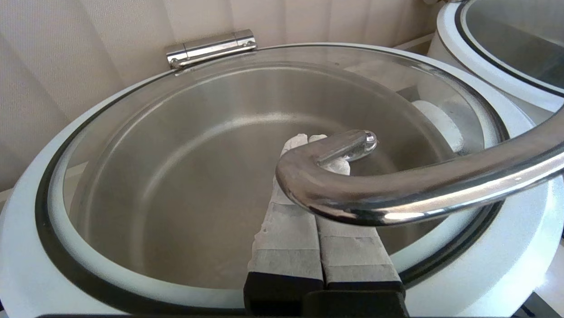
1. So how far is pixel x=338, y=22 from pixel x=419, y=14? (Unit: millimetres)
174 millimetres
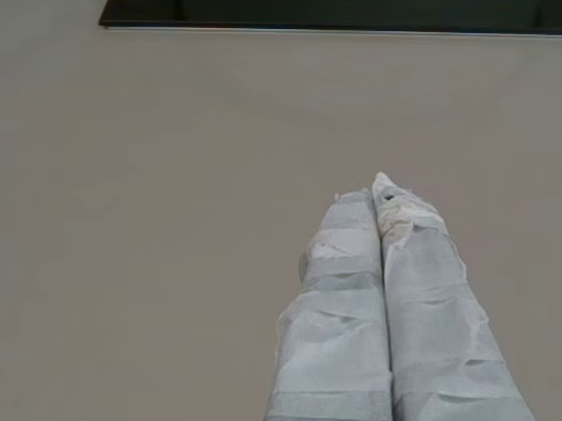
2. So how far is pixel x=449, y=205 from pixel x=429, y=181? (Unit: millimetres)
16 millimetres
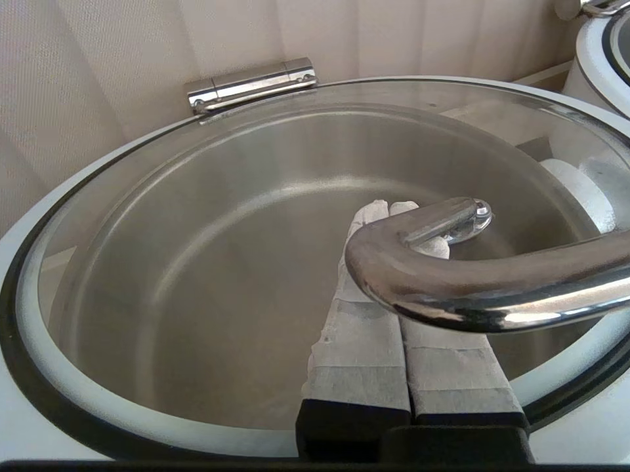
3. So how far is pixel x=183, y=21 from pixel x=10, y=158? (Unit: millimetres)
178 millimetres
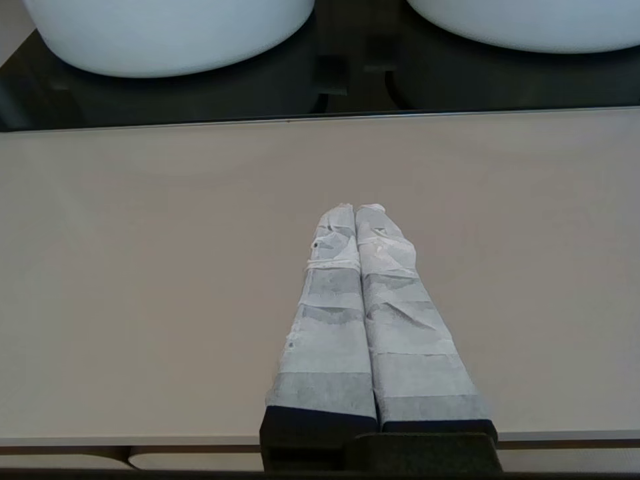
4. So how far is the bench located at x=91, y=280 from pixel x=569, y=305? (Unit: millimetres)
299 millimetres
